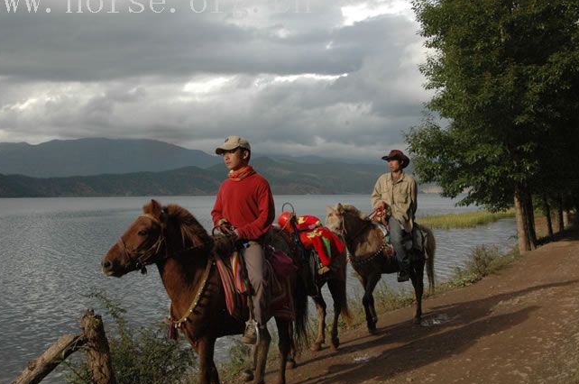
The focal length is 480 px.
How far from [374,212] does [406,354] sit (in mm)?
2939

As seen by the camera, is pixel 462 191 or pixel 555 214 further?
pixel 555 214

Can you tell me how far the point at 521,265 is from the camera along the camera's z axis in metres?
16.5

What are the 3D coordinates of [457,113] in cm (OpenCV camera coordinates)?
(648, -304, 1828)

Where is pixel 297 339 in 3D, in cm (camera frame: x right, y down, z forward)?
(13, 254, 826)

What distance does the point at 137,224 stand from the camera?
5.51m

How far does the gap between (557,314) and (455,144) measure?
11678mm

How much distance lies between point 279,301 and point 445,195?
15.1 m

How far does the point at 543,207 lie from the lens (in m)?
27.3

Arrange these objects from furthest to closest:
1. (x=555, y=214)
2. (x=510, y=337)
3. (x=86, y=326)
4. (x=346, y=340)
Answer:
(x=555, y=214) → (x=346, y=340) → (x=510, y=337) → (x=86, y=326)

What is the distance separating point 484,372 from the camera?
21.9 feet

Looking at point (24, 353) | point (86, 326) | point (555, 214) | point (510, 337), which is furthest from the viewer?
point (555, 214)

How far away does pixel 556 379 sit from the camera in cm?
605

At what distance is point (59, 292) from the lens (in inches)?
938

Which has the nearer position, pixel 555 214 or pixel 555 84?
pixel 555 84

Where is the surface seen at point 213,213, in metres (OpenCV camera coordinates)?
(-1.08, 0.30, 6.81)

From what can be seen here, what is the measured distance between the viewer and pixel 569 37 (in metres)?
17.8

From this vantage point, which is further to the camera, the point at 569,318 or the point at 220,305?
the point at 569,318

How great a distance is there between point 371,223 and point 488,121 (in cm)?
1010

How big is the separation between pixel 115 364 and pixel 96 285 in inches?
718

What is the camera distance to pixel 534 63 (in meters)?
18.3

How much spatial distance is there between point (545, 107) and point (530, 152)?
5.98 ft

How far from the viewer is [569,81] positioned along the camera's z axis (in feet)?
60.2
